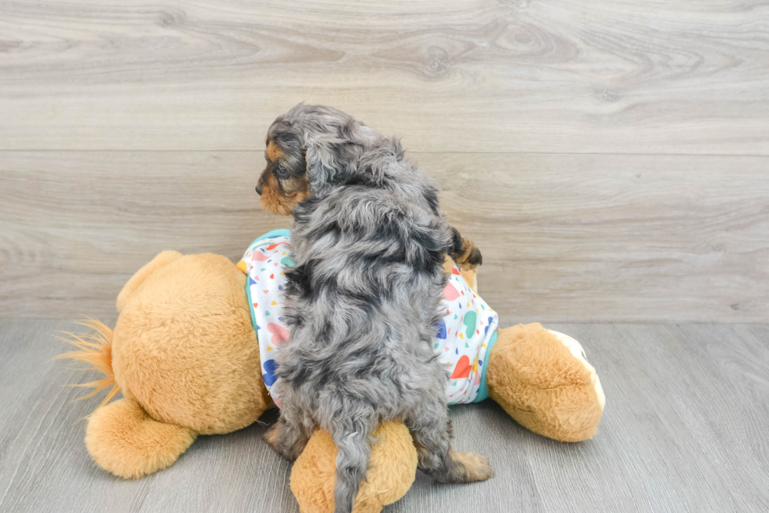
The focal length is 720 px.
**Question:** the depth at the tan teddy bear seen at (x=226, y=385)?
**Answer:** Its depth is about 0.643 m.

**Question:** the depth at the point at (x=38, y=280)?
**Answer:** Its depth is about 0.860 m.

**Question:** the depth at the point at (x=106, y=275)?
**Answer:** Its depth is about 0.856 m.

